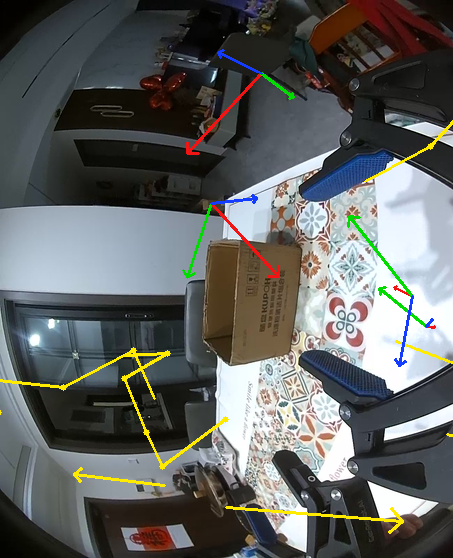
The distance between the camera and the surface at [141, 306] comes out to 5 feet.
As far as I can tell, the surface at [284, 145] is 5 feet from the camera.
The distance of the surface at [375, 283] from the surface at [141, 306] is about 5 feet.
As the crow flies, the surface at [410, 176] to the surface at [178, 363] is 6 feet.
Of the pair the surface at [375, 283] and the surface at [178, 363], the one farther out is the surface at [178, 363].
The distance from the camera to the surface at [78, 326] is 4 feet.
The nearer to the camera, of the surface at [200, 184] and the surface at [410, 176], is the surface at [410, 176].
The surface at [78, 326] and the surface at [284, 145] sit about 7 feet from each other.
